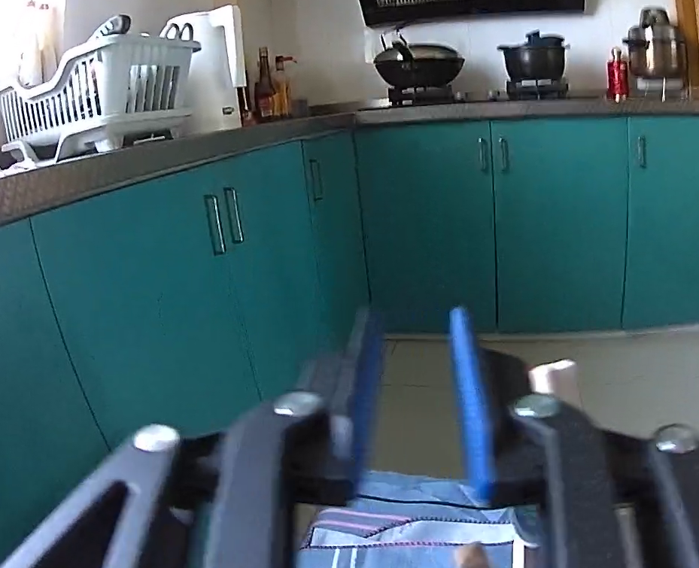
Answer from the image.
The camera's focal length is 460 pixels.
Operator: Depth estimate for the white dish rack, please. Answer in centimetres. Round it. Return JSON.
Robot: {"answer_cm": 60}
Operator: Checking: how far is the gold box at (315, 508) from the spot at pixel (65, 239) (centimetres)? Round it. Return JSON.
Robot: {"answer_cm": null}
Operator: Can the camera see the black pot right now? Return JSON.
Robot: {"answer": true}
